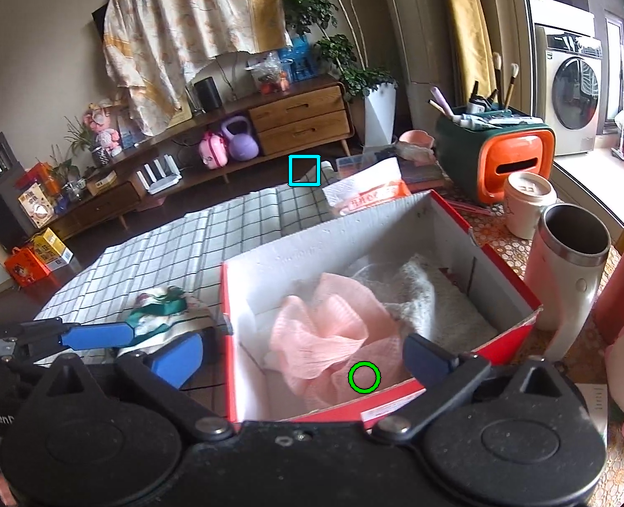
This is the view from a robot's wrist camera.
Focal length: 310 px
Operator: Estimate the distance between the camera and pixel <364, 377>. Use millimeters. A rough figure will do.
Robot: The depth is 227 millimeters.
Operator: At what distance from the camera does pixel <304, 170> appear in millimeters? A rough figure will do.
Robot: Close to 1683 millimeters.
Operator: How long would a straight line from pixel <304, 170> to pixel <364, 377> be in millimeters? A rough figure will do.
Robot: The distance is about 1561 millimeters.
